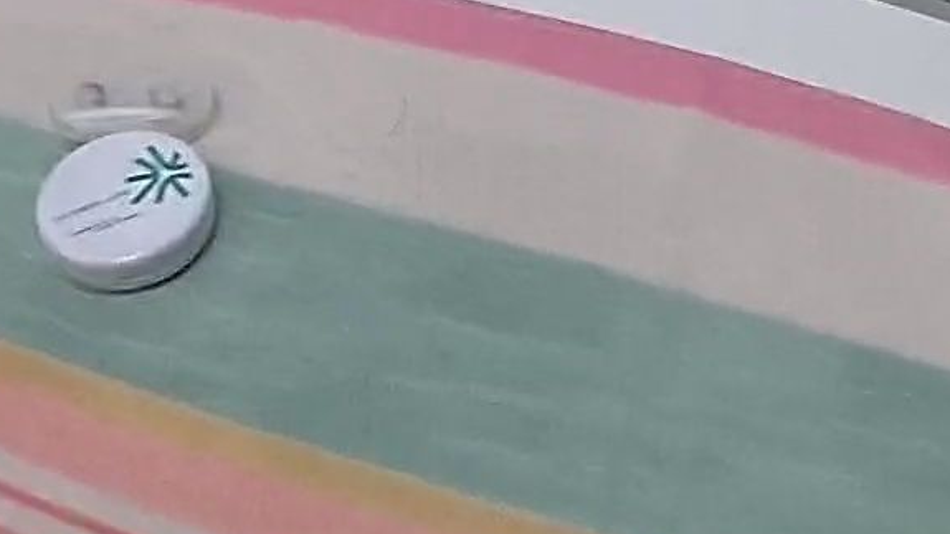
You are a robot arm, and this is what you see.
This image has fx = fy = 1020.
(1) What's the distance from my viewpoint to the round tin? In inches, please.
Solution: 12.0 in.
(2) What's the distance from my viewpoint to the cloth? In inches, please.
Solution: 10.4 in.
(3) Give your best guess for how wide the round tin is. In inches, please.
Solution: 2.2 in.
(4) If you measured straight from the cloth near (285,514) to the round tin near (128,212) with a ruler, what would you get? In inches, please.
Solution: 4.2 in.
